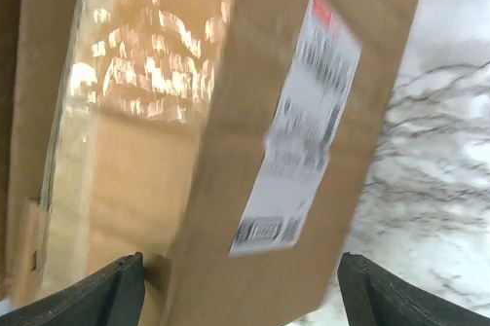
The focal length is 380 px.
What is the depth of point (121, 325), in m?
0.13
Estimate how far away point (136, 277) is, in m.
0.14
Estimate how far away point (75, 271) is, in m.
0.17
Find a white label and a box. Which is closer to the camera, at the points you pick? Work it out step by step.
White label: pixel (321, 73), depth ~ 18.3 cm
Box: pixel (224, 100), depth ~ 13.7 cm
Depths: 13.7 < 18.3
Closer to the camera: box
